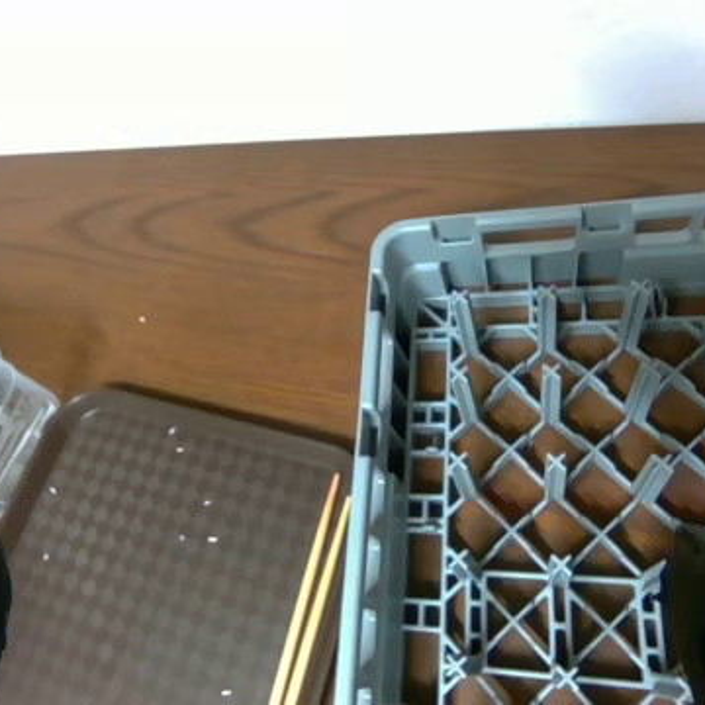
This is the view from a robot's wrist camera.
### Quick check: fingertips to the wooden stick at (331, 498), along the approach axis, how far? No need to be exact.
12 inches forward.

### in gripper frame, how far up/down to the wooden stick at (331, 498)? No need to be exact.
9 inches down.

